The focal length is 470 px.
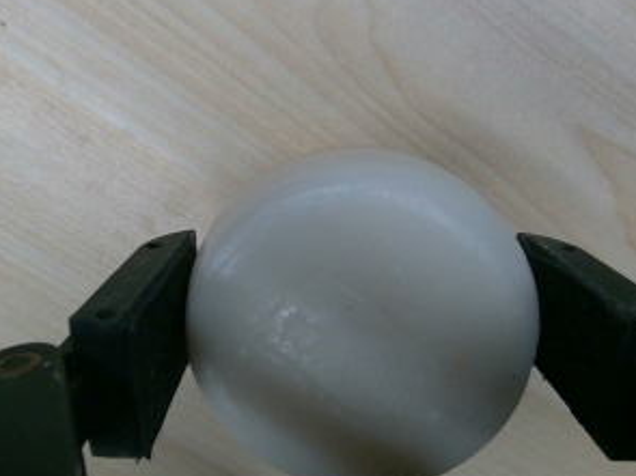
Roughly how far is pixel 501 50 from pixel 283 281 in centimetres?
9.7

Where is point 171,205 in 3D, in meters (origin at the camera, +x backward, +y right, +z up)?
(-0.139, -0.044, 0.010)

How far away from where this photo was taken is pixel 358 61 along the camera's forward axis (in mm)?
128

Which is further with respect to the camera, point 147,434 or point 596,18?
point 596,18

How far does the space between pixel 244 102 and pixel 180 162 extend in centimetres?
2.6

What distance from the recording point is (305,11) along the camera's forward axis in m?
0.125

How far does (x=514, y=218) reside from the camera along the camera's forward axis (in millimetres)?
139

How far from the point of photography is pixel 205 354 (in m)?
0.077

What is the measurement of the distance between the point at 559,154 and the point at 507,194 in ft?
0.059

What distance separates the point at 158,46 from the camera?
128 millimetres

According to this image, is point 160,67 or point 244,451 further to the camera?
point 244,451

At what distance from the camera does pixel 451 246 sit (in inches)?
2.81

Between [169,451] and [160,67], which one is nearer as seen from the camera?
[160,67]

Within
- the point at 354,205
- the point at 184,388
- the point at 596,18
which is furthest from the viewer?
the point at 184,388

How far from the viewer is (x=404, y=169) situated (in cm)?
7.5

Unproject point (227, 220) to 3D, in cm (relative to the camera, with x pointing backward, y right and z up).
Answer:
(-7.6, -1.5, 0.3)

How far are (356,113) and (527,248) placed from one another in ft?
0.206

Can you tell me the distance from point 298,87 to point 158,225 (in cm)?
5.8

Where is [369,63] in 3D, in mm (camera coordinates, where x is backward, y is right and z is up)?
(-128, 14, 48)

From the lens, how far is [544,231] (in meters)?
0.139

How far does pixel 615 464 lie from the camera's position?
158 mm

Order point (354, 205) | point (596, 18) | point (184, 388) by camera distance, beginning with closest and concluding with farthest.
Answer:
point (354, 205) < point (596, 18) < point (184, 388)
